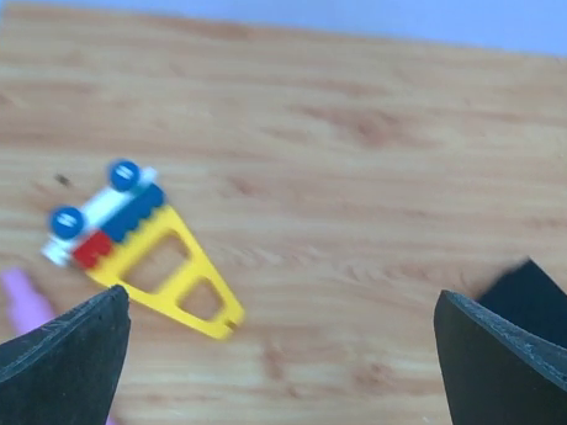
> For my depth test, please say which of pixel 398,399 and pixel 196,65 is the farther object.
pixel 196,65
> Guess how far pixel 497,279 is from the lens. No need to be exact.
about 52 centimetres
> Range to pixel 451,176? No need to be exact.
about 58 centimetres
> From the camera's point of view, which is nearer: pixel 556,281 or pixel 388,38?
pixel 556,281
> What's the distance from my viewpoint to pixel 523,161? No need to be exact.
about 61 centimetres
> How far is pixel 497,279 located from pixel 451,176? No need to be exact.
about 13 centimetres
